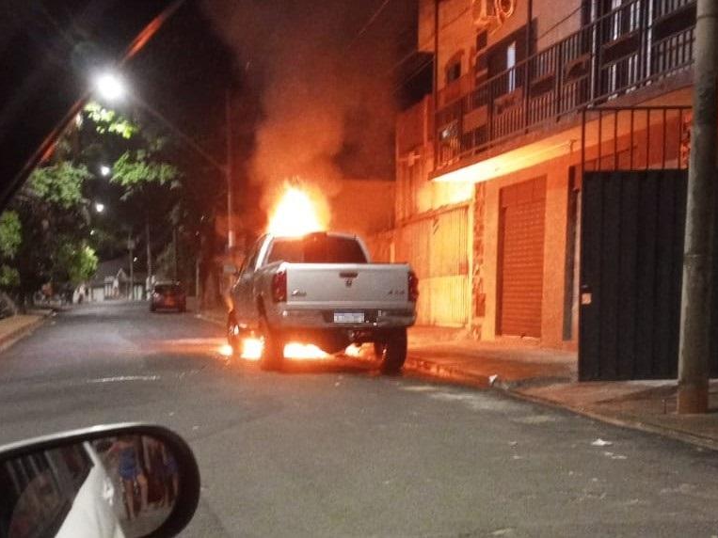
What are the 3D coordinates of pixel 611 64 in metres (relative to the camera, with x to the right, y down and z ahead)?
(3.58, -2.90, 11.94)

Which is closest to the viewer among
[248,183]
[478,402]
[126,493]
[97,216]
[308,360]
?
[126,493]

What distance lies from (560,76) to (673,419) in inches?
275

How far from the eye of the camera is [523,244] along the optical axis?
54.5 ft

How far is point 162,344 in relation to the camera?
18.6m

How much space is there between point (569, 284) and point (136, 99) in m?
15.8

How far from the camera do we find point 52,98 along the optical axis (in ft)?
5.09

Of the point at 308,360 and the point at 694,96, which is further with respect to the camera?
the point at 308,360

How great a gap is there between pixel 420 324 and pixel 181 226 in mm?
20447

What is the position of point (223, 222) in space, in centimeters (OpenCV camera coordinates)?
(-565, -194, 3542)

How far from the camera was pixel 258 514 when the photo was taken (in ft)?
16.7

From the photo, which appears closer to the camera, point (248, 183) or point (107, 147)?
point (248, 183)

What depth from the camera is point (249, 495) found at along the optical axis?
5.52 m

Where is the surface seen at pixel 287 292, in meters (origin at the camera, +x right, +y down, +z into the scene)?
(-1.02, 0.34, 12.08)

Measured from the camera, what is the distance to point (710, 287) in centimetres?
818

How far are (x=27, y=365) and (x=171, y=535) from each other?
43.1 feet

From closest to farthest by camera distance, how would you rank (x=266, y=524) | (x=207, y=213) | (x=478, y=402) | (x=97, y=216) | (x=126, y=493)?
(x=126, y=493) < (x=266, y=524) < (x=478, y=402) < (x=207, y=213) < (x=97, y=216)

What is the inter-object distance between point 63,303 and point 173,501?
66.6 m

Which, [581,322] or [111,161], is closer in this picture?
[581,322]

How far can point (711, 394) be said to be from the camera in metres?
9.42

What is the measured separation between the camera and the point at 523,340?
1640 cm

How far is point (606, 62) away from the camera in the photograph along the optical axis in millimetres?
13196

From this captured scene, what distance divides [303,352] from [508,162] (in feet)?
17.1
